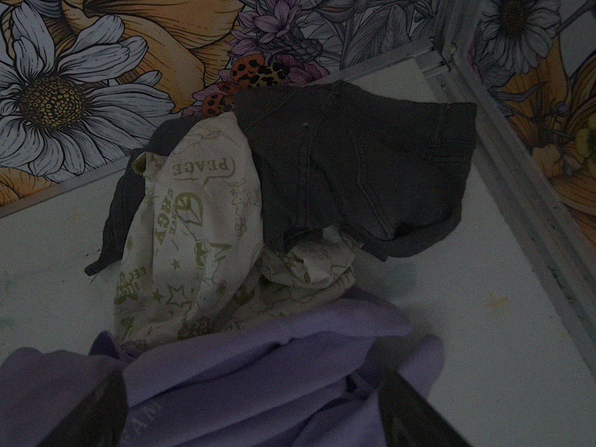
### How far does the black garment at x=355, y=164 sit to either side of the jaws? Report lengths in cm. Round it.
10 cm to the right

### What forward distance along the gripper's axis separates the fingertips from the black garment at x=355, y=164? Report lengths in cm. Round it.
21 cm

